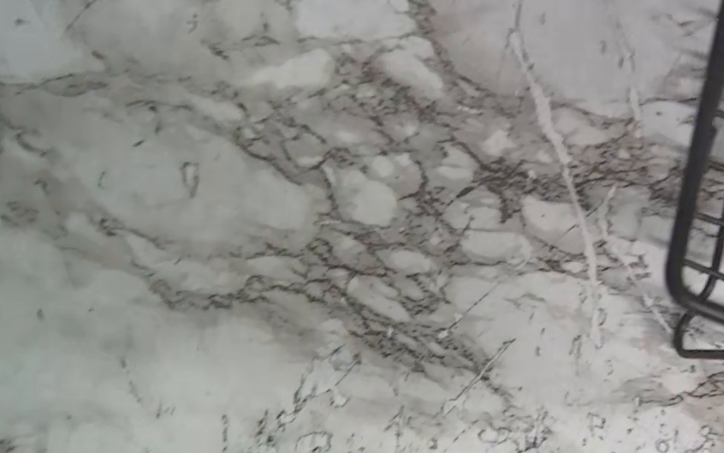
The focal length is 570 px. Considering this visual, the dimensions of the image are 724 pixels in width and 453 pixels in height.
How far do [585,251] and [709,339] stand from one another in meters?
0.071

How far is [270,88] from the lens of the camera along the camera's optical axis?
11.89 inches

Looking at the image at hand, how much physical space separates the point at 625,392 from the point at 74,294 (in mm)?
250

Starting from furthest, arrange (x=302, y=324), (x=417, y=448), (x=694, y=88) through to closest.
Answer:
(x=694, y=88) > (x=302, y=324) > (x=417, y=448)

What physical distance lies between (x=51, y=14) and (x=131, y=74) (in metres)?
0.047

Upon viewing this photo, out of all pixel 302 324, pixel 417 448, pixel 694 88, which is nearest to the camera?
pixel 417 448

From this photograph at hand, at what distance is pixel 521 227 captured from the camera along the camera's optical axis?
27.3 centimetres

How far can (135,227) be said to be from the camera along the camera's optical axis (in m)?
0.280

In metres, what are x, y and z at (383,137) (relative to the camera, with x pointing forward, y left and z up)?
(0.291, -0.013, 0.038)

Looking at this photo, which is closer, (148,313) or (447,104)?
(148,313)

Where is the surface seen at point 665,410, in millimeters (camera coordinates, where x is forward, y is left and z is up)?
(239, -140, -78)

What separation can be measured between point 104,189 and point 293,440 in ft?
0.453

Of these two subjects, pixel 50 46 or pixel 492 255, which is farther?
pixel 50 46

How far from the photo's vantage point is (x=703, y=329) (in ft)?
0.824

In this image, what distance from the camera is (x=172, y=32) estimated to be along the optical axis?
314mm

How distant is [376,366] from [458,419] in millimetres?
43

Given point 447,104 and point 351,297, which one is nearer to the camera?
point 351,297

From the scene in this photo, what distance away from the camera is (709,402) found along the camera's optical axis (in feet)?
0.784

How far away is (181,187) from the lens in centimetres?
28.6

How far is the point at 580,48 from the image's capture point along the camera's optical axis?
0.998ft

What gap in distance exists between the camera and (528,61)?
303mm

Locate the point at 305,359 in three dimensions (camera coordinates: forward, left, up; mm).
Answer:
(255, 24, -56)

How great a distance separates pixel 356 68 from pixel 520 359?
156 millimetres
